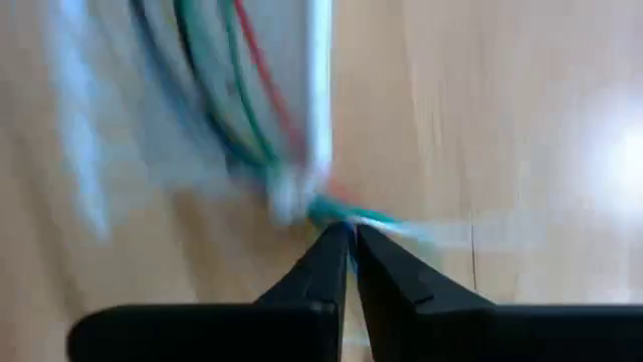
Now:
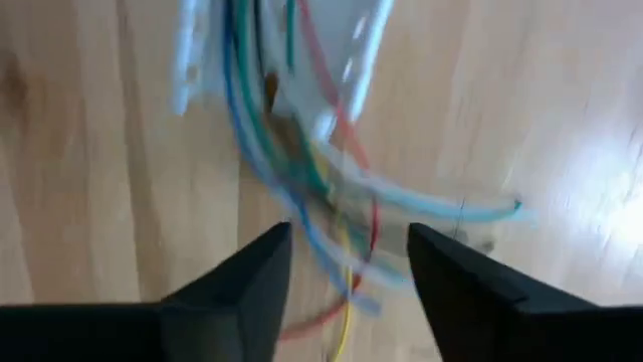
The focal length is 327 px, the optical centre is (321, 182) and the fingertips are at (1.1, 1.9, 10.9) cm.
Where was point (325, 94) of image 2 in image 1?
[293, 153]
